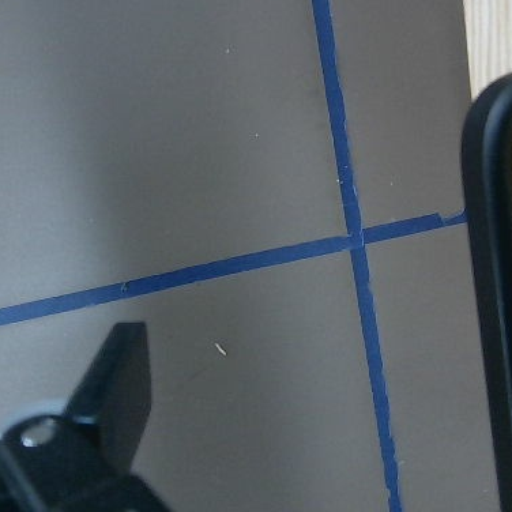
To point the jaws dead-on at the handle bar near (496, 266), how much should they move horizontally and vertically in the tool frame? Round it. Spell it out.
Right by three centimetres, up by three centimetres.

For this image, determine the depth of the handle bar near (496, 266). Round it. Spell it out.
Fourteen centimetres.

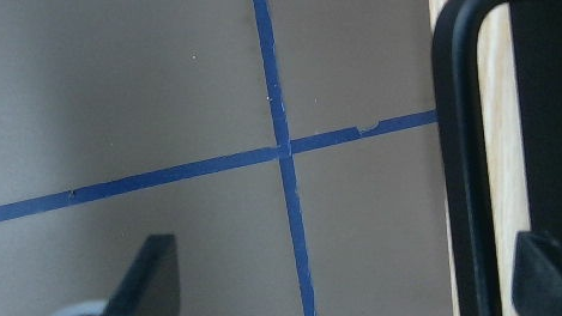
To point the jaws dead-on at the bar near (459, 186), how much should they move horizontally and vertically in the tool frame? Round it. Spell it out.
Right by three centimetres, up by two centimetres.

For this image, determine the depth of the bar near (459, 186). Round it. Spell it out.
Fourteen centimetres.

